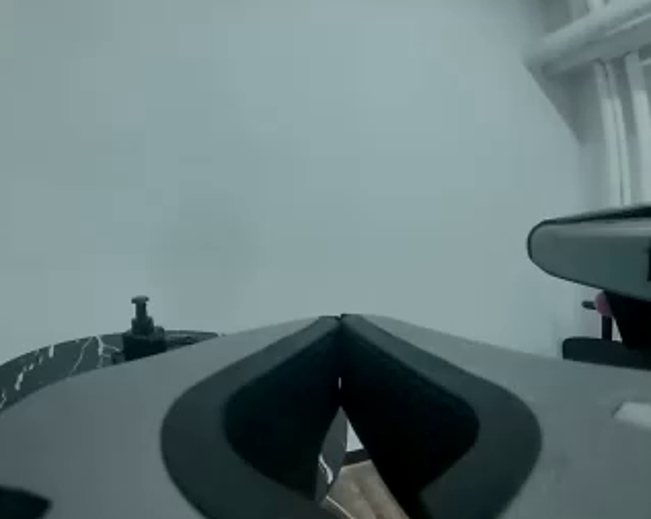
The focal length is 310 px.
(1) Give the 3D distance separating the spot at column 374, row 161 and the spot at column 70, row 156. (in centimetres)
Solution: Around 111.1 cm.
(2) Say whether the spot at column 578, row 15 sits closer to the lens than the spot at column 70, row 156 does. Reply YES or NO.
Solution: NO.
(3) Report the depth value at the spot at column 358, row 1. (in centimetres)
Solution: Around 102.3 cm.
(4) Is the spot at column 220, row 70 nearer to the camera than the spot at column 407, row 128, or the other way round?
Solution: The spot at column 220, row 70.
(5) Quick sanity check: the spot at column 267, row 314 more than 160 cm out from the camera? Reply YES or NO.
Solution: NO.
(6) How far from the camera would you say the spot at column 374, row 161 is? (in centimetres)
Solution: Around 116.1 cm.
